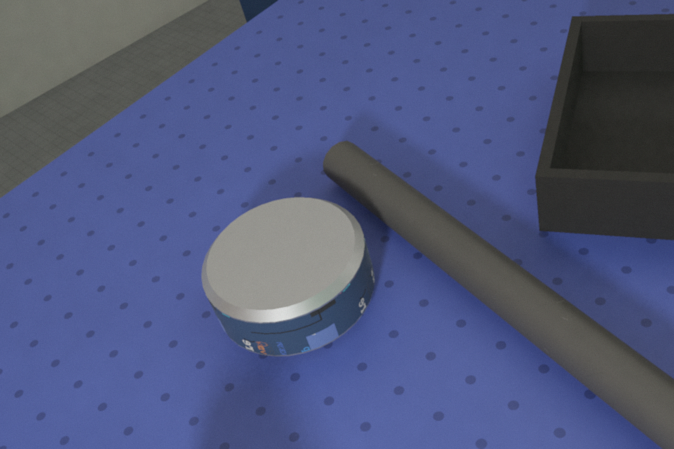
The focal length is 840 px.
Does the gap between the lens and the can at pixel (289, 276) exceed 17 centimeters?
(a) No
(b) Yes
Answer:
b
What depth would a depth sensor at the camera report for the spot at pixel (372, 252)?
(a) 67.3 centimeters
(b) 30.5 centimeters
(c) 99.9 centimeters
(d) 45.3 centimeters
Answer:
d
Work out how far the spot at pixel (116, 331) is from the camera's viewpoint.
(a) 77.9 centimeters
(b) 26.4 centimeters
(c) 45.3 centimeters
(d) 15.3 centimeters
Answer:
c
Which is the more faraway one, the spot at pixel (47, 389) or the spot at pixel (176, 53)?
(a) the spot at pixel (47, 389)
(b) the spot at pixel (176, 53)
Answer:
b
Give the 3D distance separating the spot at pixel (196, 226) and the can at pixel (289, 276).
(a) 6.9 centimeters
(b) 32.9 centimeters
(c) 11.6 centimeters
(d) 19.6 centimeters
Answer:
c
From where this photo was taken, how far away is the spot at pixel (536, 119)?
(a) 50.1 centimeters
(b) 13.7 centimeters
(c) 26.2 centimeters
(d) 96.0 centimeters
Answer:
a
